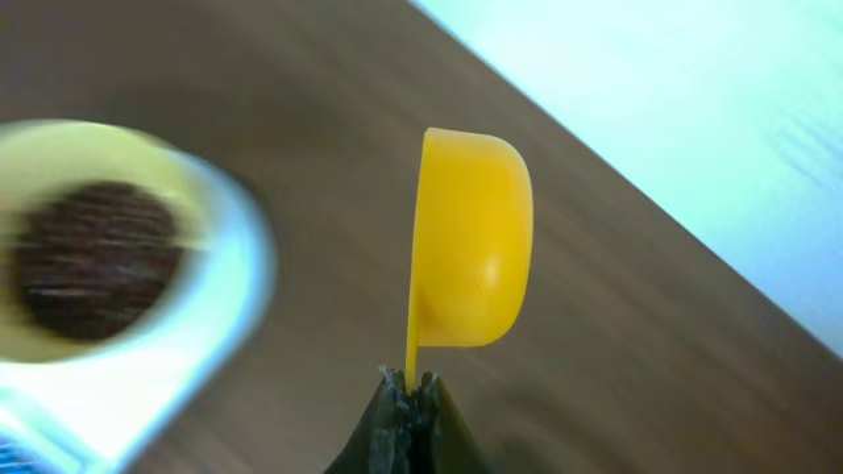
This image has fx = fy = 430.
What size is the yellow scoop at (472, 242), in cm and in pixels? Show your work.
Actual size: about 5.9 cm
Opposite edges: (464, 347), (481, 136)
Size in pixels = sqrt((481 - 464)^2 + (347 - 136)^2) = 212 px
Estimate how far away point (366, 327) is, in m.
0.303
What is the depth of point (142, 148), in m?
0.227
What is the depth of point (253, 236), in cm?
29.9
